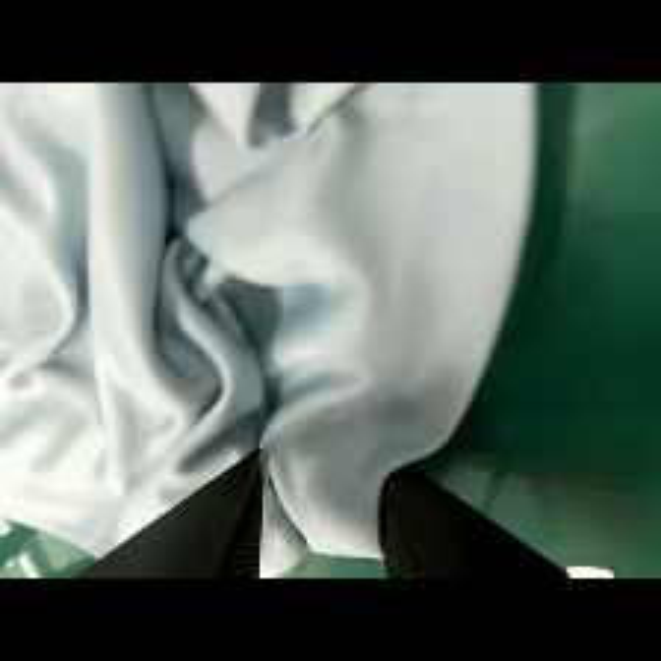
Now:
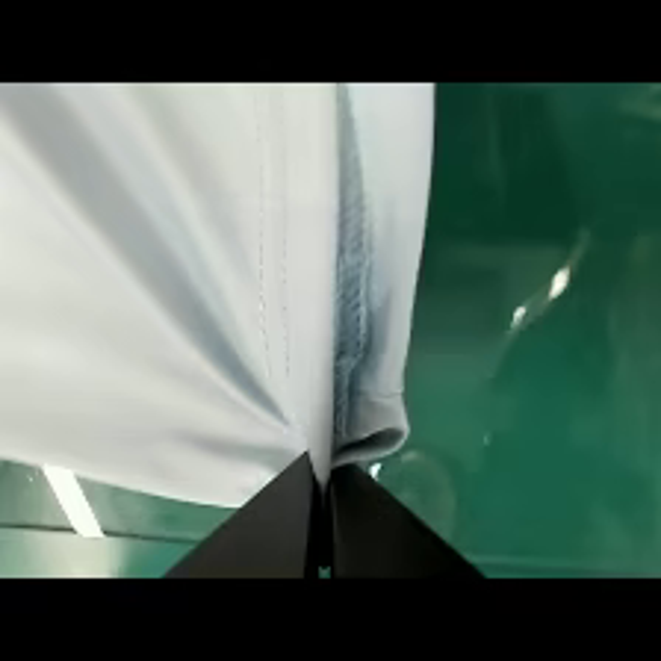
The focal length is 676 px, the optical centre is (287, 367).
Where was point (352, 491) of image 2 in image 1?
on the gripper
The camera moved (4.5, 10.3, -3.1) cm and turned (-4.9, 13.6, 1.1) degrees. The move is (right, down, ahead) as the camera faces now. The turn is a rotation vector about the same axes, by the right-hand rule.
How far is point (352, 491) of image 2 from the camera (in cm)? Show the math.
In image 1: it moves with the camera, so can't triangulate
Depth by eye ≈ 13.7 cm
